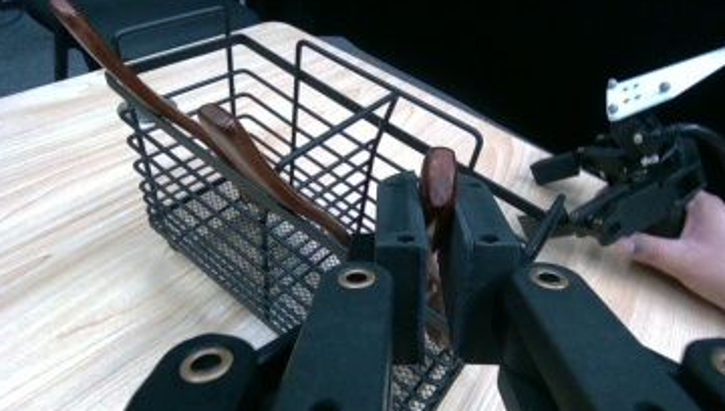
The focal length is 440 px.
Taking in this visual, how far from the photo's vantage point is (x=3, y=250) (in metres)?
0.283

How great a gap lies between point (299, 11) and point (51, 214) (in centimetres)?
125.8

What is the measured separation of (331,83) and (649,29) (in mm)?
735

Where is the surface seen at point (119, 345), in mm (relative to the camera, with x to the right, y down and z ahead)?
(-134, 77, 250)

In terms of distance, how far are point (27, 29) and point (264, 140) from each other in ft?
5.843

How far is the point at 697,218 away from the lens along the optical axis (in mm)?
314

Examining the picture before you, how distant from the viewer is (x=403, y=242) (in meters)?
0.078

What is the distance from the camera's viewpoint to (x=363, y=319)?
6.2cm

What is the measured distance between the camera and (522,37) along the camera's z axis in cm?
105.8

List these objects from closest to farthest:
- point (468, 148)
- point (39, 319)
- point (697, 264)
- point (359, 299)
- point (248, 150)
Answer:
point (359, 299), point (248, 150), point (39, 319), point (697, 264), point (468, 148)

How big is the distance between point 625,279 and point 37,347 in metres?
0.398

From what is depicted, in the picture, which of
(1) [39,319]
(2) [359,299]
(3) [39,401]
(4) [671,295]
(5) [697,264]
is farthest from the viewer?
(4) [671,295]

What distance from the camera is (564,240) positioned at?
0.363m

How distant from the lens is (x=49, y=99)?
39.8 centimetres

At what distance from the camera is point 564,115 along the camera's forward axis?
1062mm

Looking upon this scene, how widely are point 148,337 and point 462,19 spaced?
3.754 ft

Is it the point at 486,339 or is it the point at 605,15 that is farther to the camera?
the point at 605,15

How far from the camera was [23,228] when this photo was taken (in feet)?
0.974

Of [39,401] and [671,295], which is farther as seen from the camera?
[671,295]

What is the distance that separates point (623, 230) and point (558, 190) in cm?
11.8

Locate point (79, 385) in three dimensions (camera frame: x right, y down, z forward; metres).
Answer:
(-0.144, 0.092, 0.232)

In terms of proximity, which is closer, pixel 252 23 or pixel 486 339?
pixel 486 339

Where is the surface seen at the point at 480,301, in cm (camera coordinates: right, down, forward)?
(2.2, 1.8, 8.0)
